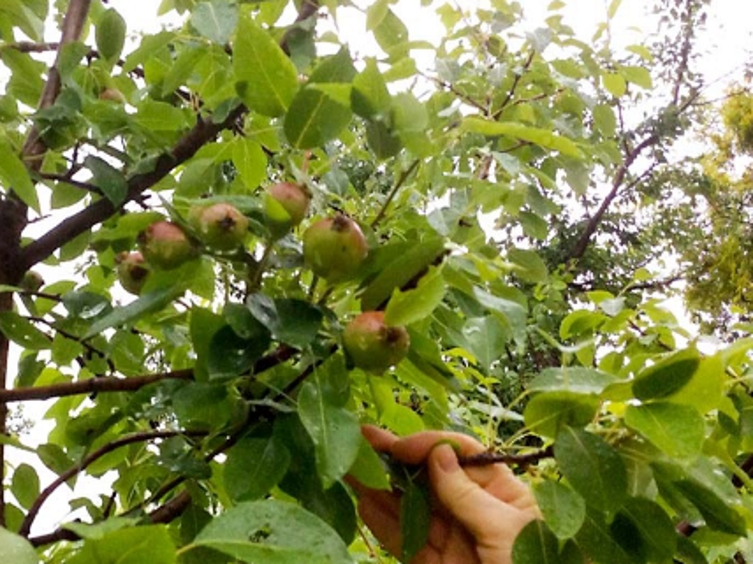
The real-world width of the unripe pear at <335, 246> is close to 0.035 meters.
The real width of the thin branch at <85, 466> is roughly 0.006 meters.
